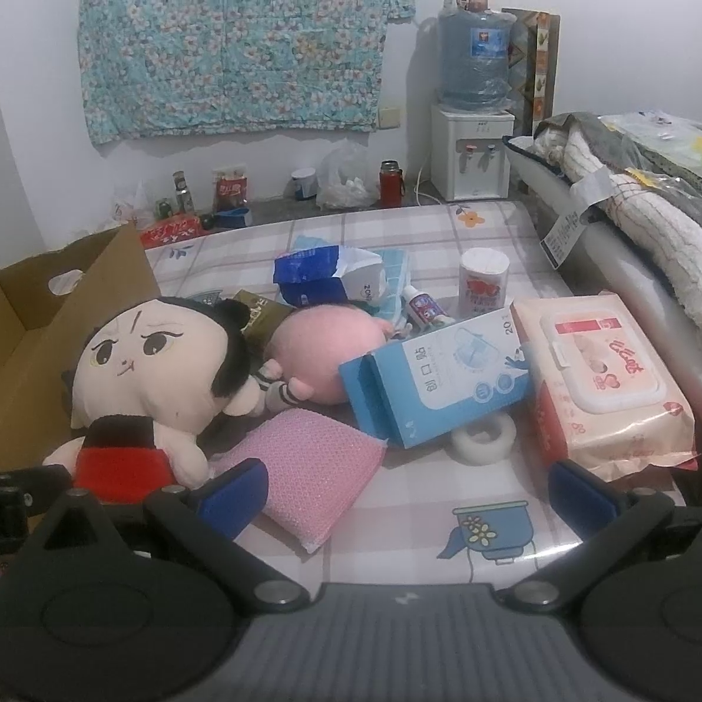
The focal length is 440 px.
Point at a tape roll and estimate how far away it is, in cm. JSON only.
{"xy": [486, 439], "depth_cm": 34.9}
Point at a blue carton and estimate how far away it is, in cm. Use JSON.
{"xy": [442, 383], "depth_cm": 34.5}
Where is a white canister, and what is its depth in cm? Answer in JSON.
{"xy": [483, 283], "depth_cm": 43.8}
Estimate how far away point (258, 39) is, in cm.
132.5
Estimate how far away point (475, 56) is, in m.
1.317
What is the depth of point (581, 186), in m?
0.479
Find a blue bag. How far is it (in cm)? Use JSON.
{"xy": [318, 271], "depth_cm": 36.8}
